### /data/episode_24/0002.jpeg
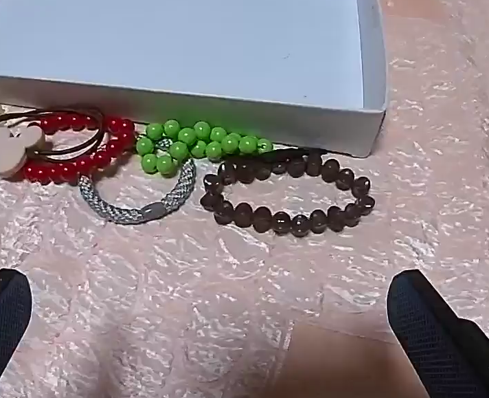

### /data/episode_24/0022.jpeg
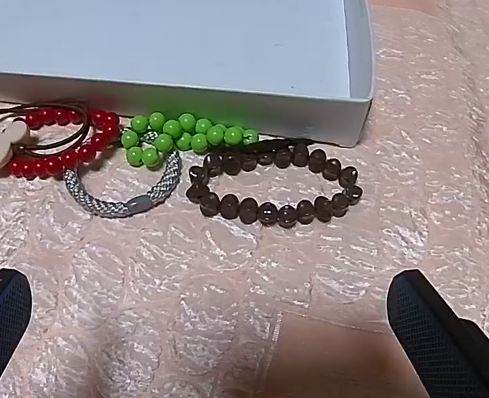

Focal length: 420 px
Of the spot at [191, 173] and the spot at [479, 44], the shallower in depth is the spot at [191, 173].
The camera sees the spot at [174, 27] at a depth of 275 mm.
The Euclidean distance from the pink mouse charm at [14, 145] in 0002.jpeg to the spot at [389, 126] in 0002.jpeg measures 216 mm.
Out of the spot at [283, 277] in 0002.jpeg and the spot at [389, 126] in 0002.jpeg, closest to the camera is the spot at [283, 277] in 0002.jpeg.
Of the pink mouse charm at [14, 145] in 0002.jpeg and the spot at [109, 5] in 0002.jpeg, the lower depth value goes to the pink mouse charm at [14, 145] in 0002.jpeg.
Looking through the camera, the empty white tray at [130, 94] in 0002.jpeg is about 208 mm away.
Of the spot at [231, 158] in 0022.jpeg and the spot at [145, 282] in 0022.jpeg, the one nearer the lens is the spot at [145, 282] in 0022.jpeg.
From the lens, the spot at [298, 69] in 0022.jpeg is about 255 mm away.
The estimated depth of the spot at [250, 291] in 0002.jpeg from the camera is 185 mm.
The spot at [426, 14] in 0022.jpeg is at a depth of 302 mm.
